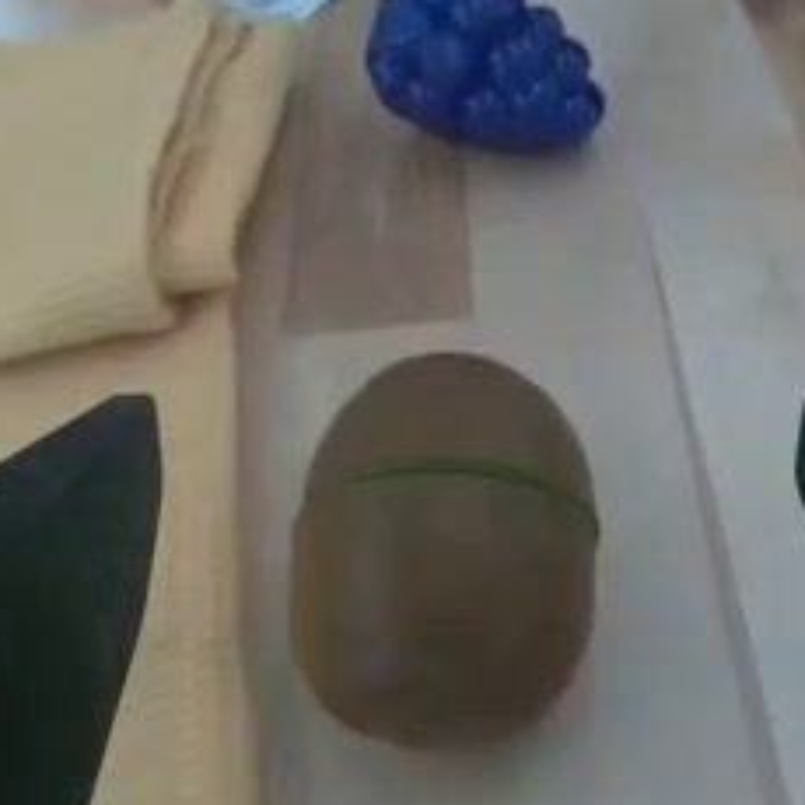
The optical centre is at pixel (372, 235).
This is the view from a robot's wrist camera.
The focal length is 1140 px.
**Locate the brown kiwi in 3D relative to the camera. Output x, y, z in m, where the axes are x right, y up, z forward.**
0.011, -0.044, 0.175

